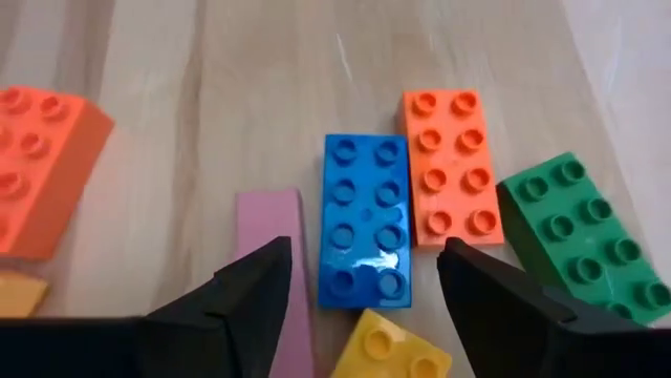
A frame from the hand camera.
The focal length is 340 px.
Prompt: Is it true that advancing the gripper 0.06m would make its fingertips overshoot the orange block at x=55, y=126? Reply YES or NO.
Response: YES.

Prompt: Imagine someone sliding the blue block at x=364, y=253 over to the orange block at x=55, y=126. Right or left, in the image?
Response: Left.

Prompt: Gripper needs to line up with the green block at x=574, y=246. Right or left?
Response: Right.

